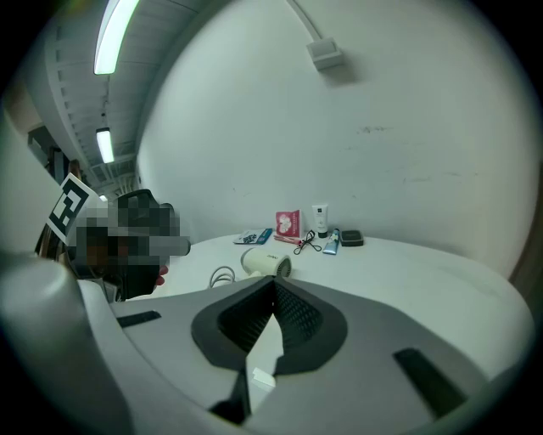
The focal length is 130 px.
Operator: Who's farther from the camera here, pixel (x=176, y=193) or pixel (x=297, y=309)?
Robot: pixel (x=176, y=193)
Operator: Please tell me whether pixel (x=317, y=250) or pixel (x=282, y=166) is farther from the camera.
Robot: pixel (x=282, y=166)
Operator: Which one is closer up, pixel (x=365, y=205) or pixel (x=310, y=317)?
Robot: pixel (x=310, y=317)
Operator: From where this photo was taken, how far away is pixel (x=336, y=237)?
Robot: 36.9 centimeters
